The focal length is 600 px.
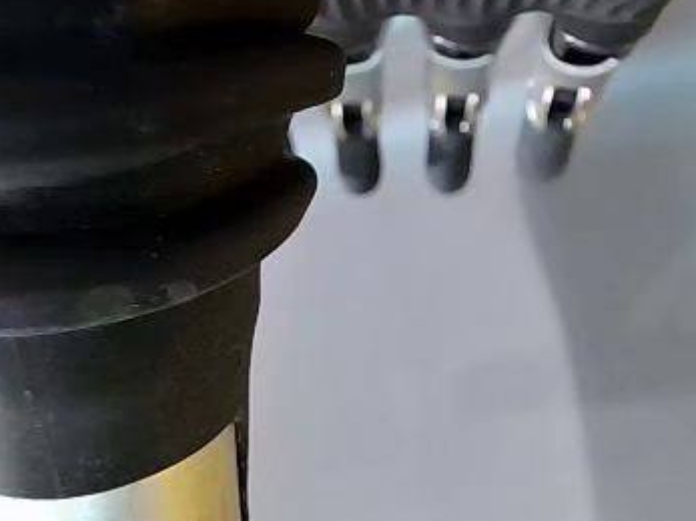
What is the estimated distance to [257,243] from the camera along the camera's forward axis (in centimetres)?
7.1

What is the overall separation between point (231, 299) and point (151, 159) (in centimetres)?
2.4

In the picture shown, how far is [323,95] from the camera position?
7.1 cm

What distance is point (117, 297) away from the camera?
0.061 metres

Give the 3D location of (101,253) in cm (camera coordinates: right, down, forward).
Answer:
(-2.4, -0.1, 6.0)

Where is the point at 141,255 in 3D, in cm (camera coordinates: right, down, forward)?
(-2.1, 0.0, 6.1)

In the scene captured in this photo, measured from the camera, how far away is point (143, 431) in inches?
2.90

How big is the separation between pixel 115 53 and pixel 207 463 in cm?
5.4

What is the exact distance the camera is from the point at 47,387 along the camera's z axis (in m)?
0.068

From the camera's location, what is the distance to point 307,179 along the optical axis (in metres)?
0.080

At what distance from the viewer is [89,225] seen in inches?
2.40

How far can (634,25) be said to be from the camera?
0.107m

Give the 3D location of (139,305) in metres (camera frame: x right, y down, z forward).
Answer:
(-0.021, 0.005, 0.063)

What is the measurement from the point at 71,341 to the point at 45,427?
1.3cm

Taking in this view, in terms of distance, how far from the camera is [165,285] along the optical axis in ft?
0.206

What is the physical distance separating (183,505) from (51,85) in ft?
0.184
